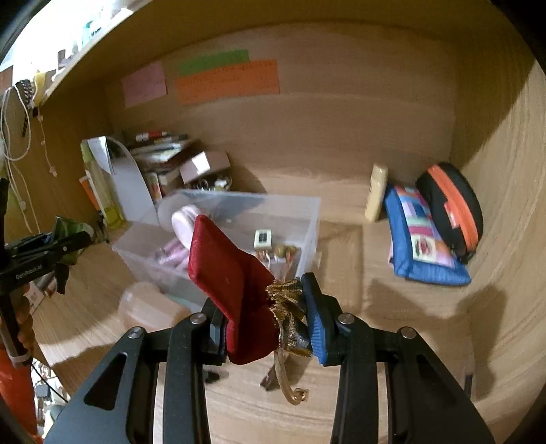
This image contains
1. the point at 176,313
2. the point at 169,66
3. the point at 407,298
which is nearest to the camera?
the point at 176,313

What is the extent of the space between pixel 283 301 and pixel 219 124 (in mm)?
366

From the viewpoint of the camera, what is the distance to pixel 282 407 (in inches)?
5.69

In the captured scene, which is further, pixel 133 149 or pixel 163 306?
pixel 133 149

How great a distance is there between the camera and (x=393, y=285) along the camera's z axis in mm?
241

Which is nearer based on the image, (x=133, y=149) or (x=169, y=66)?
(x=169, y=66)

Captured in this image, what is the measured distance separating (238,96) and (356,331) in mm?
382

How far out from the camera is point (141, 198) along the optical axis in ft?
1.208

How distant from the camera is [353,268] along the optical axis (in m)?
0.273

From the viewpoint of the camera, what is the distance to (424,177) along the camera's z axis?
259 mm

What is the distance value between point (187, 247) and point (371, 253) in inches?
10.67

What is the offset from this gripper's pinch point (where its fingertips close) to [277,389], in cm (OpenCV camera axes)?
(0.7, 12.0, 3.1)

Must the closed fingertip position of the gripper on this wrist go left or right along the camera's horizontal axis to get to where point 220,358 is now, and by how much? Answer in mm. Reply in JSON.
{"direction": "left", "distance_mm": 19}

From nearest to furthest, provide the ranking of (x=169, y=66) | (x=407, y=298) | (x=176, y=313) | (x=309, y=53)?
(x=176, y=313) → (x=407, y=298) → (x=309, y=53) → (x=169, y=66)

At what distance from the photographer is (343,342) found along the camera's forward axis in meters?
0.067

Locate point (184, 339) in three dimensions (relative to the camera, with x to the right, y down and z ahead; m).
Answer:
(-0.029, 0.039, 0.062)

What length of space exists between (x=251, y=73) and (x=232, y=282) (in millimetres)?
350

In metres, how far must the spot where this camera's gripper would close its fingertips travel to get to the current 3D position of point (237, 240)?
0.215

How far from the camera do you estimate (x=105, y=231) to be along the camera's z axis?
389 mm

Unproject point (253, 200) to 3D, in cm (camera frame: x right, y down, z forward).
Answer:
(-2.3, -3.9, 30.5)

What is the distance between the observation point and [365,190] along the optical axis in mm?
361

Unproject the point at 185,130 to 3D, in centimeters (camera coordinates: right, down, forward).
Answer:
(-17.7, -20.4, 38.6)

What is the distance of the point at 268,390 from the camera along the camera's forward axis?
16.1 centimetres

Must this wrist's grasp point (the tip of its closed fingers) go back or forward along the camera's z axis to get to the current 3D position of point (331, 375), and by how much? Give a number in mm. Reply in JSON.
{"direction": "forward", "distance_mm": 37}

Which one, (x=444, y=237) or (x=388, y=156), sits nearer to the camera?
(x=444, y=237)

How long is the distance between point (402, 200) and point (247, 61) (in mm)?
337

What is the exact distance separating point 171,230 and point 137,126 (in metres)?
0.315
